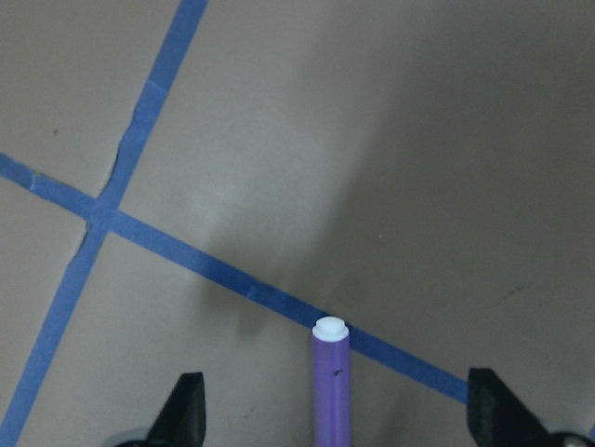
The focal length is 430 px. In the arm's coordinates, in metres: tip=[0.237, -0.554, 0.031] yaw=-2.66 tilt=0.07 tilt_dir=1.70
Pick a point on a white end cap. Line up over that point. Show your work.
White end cap: pixel (329, 330)
Spot straight below the gripper: (330, 354)
Offset right in the picture: about -0.001 m
Offset up in the picture: about 0.009 m
Picture right, in the arm's axes = (cos(yaw), sin(yaw)) = (cos(-2.66), sin(-2.66)) = (-0.886, -0.463)
Picture up, in the arm's axes = (-sin(yaw), cos(yaw)) = (0.463, -0.886)
Move = offset right * picture right + offset up * picture up = -0.001 * (-0.886, -0.463) + 0.009 * (0.463, -0.886) = (0.005, -0.008) m
Goal = tip + move = (0.237, -0.554) + (0.005, -0.008) = (0.242, -0.562) m
Length of the move = sqrt(0.005^2 + (-0.008)^2) = 0.009 m
Lined up already (within 0.02 m)? 0.009 < 0.02, so yes
